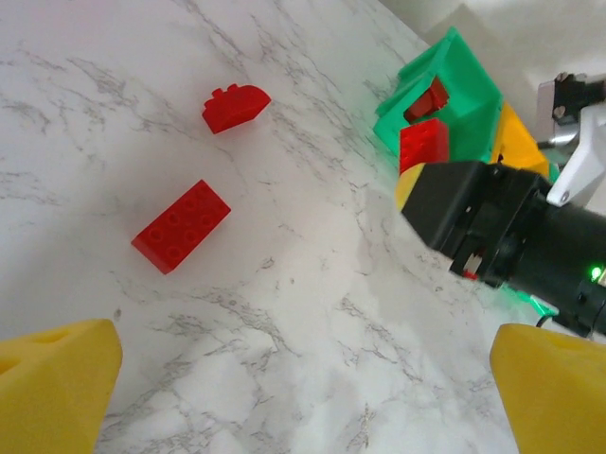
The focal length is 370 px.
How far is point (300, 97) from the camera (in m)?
0.377
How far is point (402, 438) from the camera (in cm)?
33.4
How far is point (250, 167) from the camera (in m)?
0.318
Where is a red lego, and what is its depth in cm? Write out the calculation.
Pixel: (180, 229)
Edges: (149, 259), (215, 192)
Apparent size = sqrt((215 - 149)**2 + (259 - 192)**2) = 94 px
Actual size ~ 6.4 cm
Distance from the camera = focal length * actual size / apparent size = 370 * 6.4 / 94 = 25.2 cm
